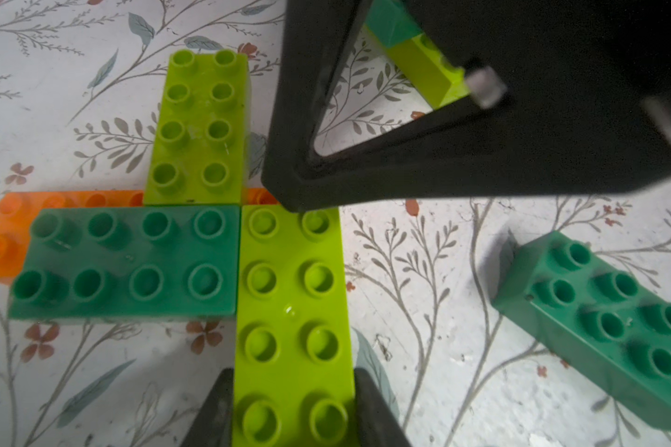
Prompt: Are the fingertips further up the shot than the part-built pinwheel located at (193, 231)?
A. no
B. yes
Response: A

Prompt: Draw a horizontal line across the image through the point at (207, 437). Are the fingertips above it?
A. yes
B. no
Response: A

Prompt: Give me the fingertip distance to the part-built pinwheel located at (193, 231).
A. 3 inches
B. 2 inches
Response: B

